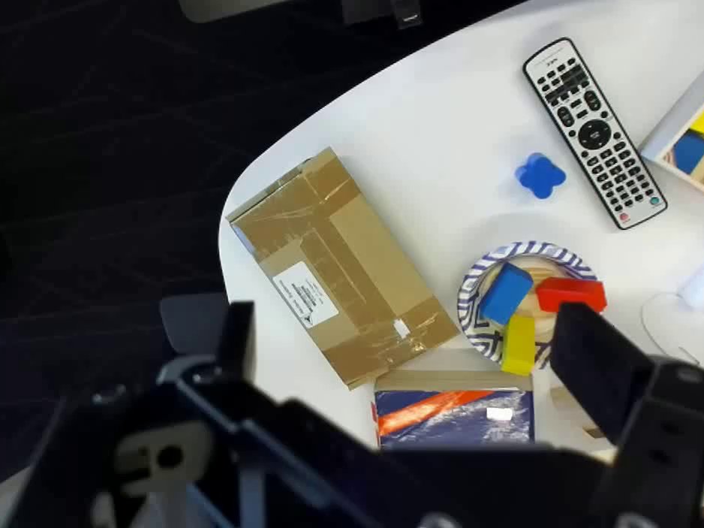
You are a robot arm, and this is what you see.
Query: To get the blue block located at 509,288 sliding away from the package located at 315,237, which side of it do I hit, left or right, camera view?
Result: Left
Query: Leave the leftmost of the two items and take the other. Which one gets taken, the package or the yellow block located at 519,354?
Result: The yellow block
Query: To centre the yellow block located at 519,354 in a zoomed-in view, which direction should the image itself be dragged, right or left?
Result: Left
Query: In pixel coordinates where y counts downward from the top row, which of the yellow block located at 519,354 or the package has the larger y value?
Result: The yellow block
